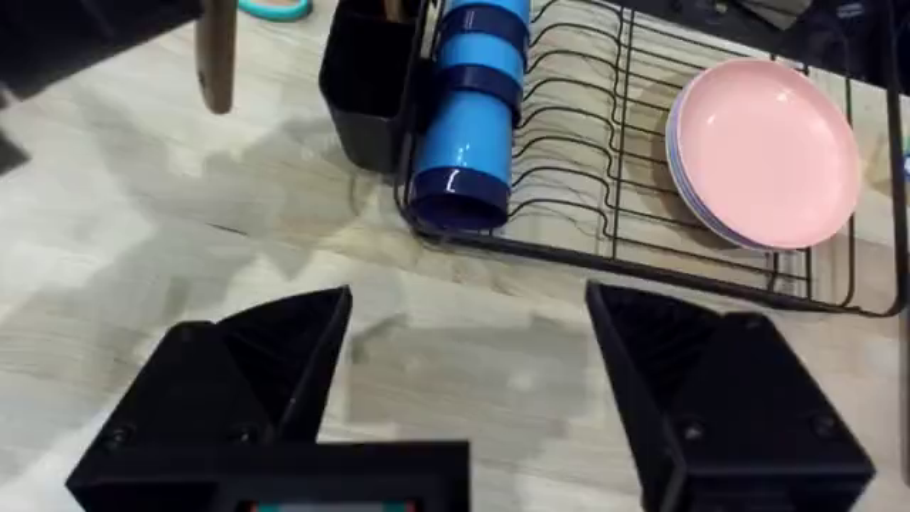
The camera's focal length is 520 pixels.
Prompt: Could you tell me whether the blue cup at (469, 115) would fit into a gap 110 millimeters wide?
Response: Yes

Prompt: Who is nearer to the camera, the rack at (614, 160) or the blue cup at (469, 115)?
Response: The blue cup

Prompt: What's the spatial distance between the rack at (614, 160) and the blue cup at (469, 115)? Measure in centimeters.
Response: 17.8 centimeters

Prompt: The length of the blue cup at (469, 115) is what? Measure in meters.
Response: 0.103 meters

